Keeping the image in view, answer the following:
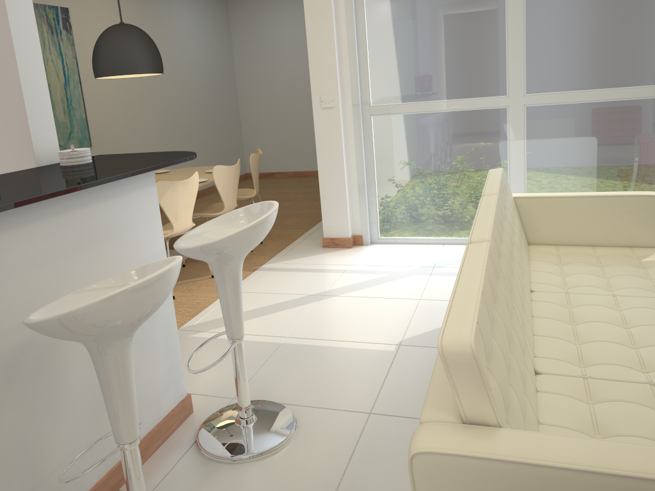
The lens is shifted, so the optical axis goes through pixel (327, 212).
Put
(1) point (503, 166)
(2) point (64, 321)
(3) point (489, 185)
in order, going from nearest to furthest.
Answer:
1. (2) point (64, 321)
2. (3) point (489, 185)
3. (1) point (503, 166)

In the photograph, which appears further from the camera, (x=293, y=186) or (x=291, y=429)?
(x=293, y=186)

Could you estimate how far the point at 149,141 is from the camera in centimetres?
747

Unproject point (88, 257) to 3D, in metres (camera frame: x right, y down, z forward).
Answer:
(-0.88, 0.17, 2.08)

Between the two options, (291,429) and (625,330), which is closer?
(625,330)

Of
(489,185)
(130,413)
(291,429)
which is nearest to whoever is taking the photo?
(130,413)

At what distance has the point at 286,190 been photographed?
337 inches

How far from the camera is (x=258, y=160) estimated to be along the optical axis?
5662 millimetres

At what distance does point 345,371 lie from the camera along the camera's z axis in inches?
117

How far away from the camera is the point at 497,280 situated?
182 cm

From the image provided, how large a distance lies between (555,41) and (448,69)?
845 millimetres

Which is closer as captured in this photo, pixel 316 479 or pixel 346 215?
pixel 316 479

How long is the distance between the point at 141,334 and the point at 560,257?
7.27 ft

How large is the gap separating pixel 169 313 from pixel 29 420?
0.80 meters

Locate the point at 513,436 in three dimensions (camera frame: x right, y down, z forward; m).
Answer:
(0.37, 0.45, 1.14)

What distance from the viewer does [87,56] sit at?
21.0 ft

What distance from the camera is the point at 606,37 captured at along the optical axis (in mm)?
4345

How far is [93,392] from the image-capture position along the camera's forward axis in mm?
2097

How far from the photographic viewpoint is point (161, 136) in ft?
25.3

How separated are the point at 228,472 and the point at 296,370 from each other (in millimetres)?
831

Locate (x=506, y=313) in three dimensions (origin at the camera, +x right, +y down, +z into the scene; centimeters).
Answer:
(54, 31, 171)

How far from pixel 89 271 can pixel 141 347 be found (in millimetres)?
459

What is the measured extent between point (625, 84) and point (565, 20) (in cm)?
67
